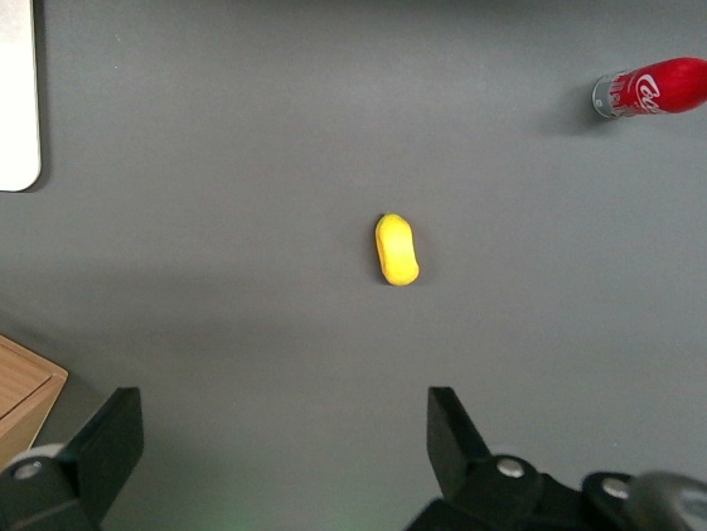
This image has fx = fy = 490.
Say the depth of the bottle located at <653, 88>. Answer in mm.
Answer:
Around 468mm
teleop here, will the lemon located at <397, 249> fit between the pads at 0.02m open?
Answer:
No
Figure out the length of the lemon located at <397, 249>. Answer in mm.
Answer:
Around 87mm
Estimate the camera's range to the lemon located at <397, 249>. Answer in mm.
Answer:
Around 551mm
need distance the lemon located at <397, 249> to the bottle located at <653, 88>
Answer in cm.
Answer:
Around 29.6cm
